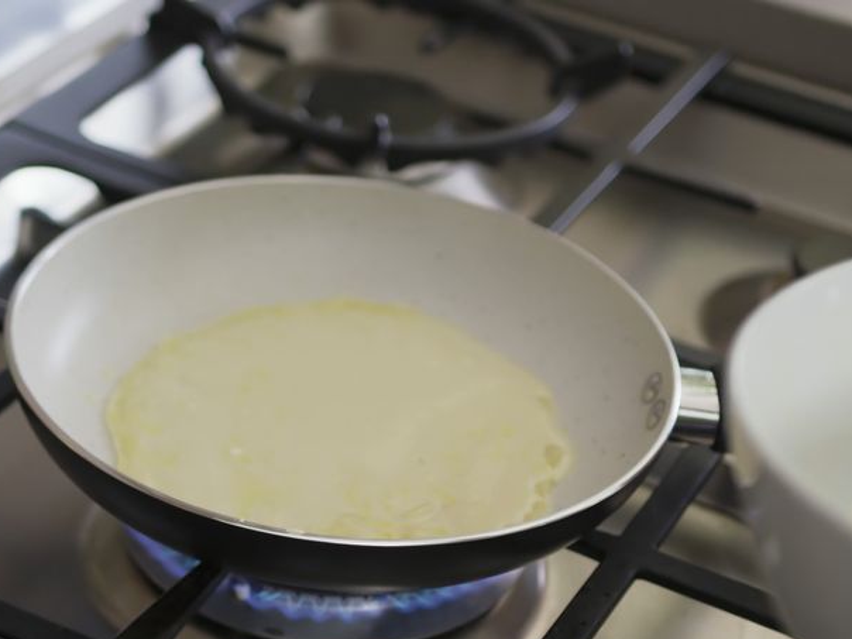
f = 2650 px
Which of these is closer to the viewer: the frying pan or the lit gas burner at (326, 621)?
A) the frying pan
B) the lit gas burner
B
